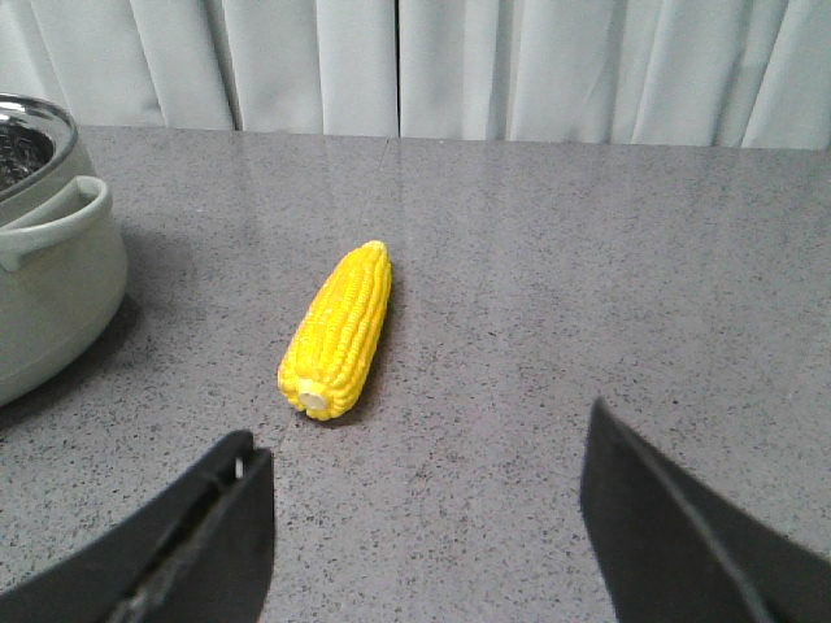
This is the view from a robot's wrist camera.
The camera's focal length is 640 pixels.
Query: How far must you still advance to be level with the yellow corn?
A) 109.0 cm B) 64.9 cm C) 38.6 cm D) 23.0 cm
Result: D
Query: How far is the yellow corn laterally from where the fingertips are?
A) right by 5.4 cm B) left by 5.4 cm
Result: B
